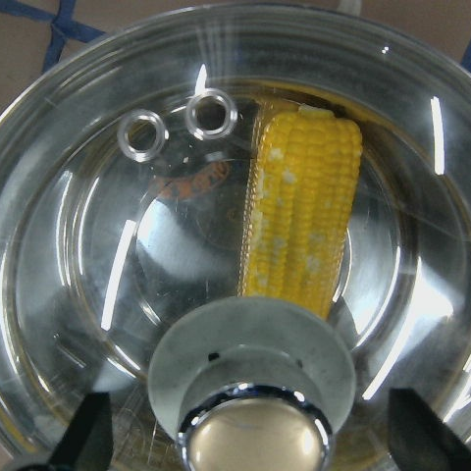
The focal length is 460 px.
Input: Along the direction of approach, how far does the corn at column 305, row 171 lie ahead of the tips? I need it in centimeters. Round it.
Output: 5 centimeters
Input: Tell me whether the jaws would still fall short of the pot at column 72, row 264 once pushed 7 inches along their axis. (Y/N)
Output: N
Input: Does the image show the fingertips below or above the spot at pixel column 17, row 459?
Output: above
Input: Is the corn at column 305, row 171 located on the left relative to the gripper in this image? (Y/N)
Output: N
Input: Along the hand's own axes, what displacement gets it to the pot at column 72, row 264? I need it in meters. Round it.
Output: 0.09 meters left, 0.03 meters up and 0.10 meters forward
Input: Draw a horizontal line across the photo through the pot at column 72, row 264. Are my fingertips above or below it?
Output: below
